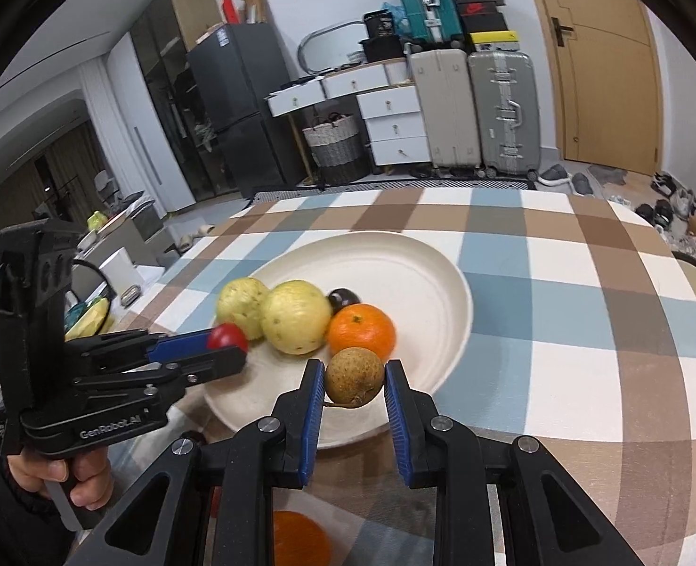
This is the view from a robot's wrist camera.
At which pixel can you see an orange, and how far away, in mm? [362, 337], 169 millimeters
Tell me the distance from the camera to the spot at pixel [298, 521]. 96 millimeters
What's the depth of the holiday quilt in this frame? I can't see the holiday quilt here.
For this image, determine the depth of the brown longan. 113 millimeters
